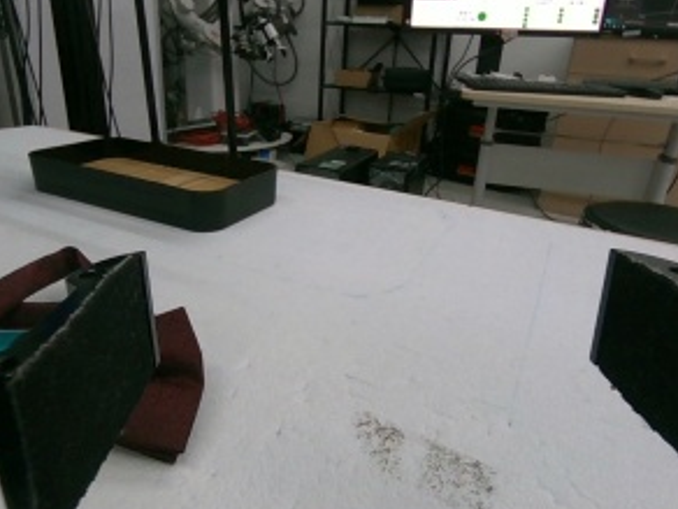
(1) How far away does the spot at pixel x=579, y=128 sit from the point where this was shot?
A. 12.4 feet
B. 7.6 feet
Solution: B
(2) How far away does the spot at pixel x=419, y=400 sit from the point where this was shot?
A. 0.3 feet
B. 1.4 feet
C. 0.1 feet
D. 0.7 feet
Solution: D
(3) How far away does the spot at pixel x=549, y=361 sit from the point where this was shot?
A. 2.7 feet
B. 5.1 feet
C. 1.4 feet
D. 0.8 feet
Solution: D
(4) How far away does the spot at pixel x=126, y=68 sit from the point where this was shot?
A. 0.9 feet
B. 3.4 feet
C. 1.7 feet
D. 6.6 feet
Solution: D
(5) How far away does the spot at pixel x=377, y=112 sit from the point where this was shot?
A. 19.0 feet
B. 3.6 feet
C. 6.2 feet
D. 10.9 feet
Solution: D
(6) How far away does the spot at pixel x=354, y=201 sit from the point where this was shot?
A. 1.4 feet
B. 2.1 feet
Solution: A
(7) How far is the spot at pixel x=342, y=10 from me, looking through this camera?
A. 15.3 feet
B. 4.8 feet
C. 10.4 feet
D. 7.1 feet
Solution: C
